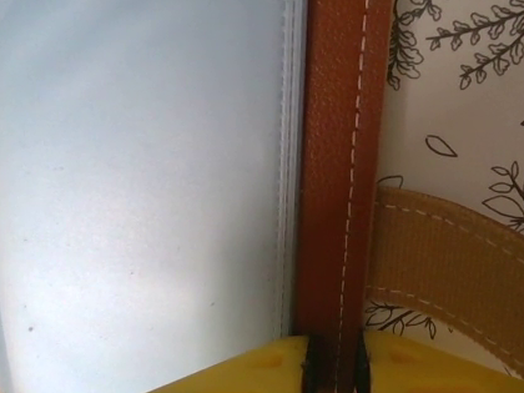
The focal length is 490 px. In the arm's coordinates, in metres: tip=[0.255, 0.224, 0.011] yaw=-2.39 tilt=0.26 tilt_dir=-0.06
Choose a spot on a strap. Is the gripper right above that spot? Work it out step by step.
Strap: pixel (446, 262)
Going straight down, the gripper lands at: (335, 354)
Error right in the picture ≈ 0.020 m
Error up in the picture ≈ 0.021 m
Picture right, in the arm's axes = (cos(yaw), sin(yaw)) = (cos(-2.39), sin(-2.39)) = (-0.731, -0.683)
Picture up, in the arm's axes = (-sin(yaw), cos(yaw)) = (0.683, -0.731)
Move = error right · picture right + error up · picture up = 0.020 · (-0.731, -0.683) + 0.021 · (0.683, -0.731) = (0.000, -0.029) m
Target = tip + move = (0.255, 0.224) + (0.000, -0.029) = (0.255, 0.195) m
Length of the move = √(0.000² + (-0.029)²) = 0.029 m
Lined up (within 0.02 m)? 0.029 ≥ 0.02, so no
